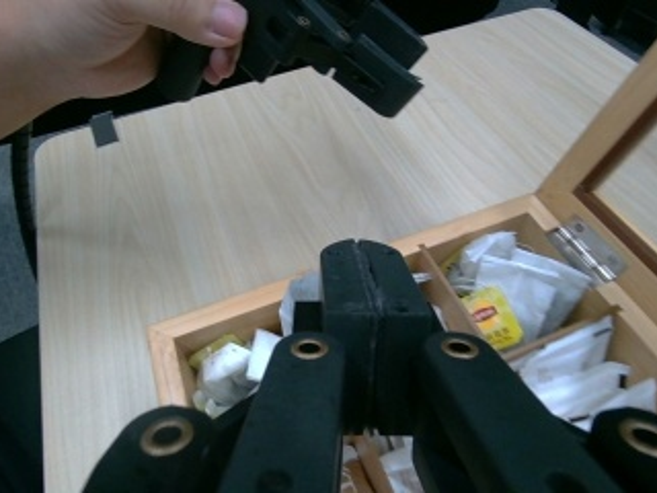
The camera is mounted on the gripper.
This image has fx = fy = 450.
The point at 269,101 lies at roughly 0.44 m from the camera.
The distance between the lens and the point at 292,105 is 0.44 m.
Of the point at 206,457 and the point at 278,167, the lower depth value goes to the point at 206,457.
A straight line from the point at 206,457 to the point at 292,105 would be 0.42 m long.
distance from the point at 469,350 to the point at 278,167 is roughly 0.33 m
